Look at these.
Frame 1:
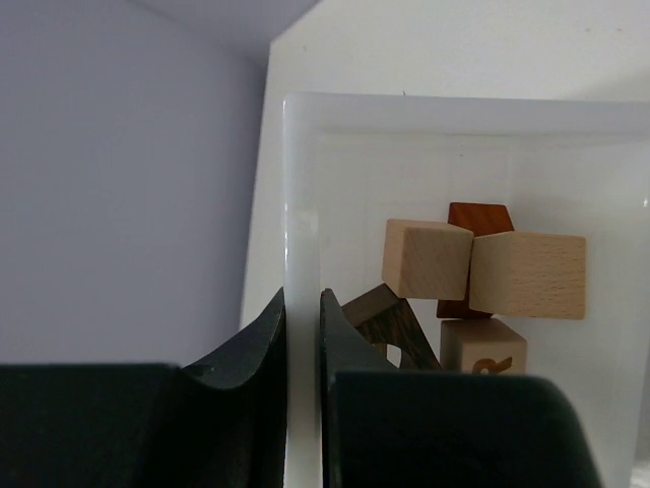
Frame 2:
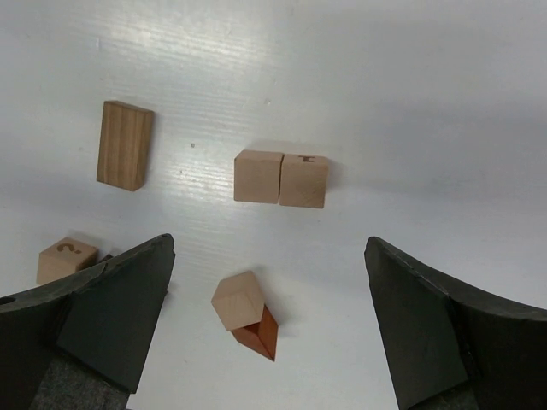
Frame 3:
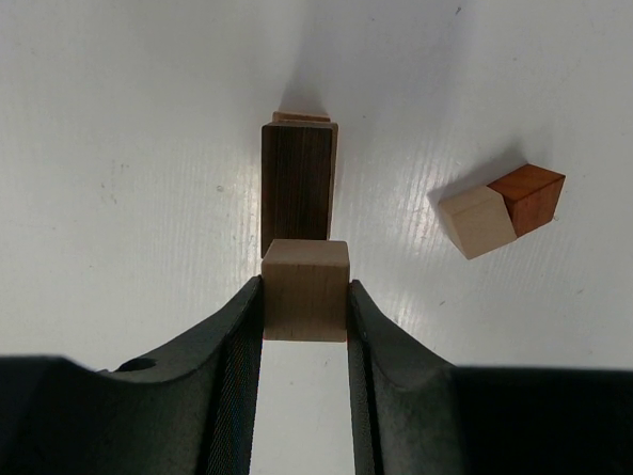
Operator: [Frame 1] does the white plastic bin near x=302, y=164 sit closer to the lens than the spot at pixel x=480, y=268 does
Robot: Yes.
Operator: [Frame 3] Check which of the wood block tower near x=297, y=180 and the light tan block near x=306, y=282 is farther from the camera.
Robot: wood block tower
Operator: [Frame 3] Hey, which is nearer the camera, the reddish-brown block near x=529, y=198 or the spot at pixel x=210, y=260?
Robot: reddish-brown block near x=529, y=198
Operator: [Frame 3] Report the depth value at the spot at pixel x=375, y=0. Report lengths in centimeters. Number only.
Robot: 22.0
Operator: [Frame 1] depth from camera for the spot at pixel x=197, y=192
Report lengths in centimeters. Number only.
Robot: 52.9
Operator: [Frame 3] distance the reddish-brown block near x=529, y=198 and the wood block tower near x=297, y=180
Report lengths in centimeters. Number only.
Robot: 12.5
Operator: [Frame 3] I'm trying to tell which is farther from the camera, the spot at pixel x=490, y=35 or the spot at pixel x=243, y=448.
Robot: spot at pixel x=490, y=35
